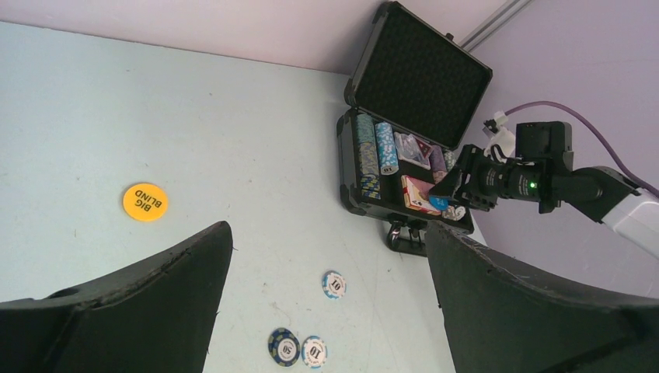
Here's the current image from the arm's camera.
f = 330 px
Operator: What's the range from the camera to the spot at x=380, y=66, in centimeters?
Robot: Estimated at 65.9cm.
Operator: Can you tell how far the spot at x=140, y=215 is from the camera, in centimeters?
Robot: It's 40.6cm away.
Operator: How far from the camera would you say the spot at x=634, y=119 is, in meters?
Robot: 0.636m, roughly.
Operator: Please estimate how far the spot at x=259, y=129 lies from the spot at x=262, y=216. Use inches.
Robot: Approximately 6.3in.
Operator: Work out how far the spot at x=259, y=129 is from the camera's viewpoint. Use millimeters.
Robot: I'd say 573mm.
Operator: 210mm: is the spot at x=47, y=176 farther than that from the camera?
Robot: Yes.
